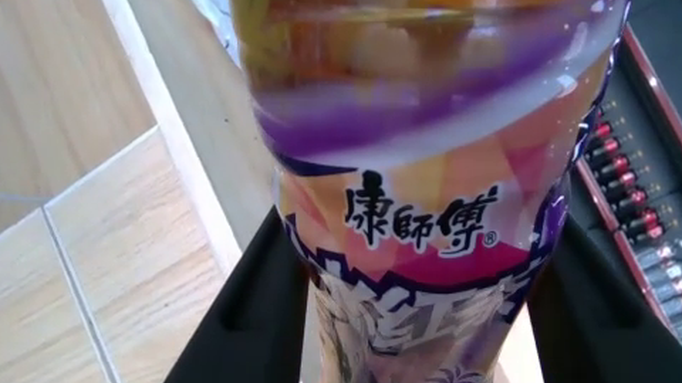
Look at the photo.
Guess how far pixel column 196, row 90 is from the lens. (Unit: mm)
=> 361 millimeters, roughly.
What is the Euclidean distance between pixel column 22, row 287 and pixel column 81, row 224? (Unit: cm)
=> About 10 centimeters.
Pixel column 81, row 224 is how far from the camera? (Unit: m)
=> 0.36 meters, roughly.
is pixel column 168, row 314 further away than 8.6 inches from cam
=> yes
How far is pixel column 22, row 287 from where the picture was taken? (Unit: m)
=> It's about 0.40 meters away.
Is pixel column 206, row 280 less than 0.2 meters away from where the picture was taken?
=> no
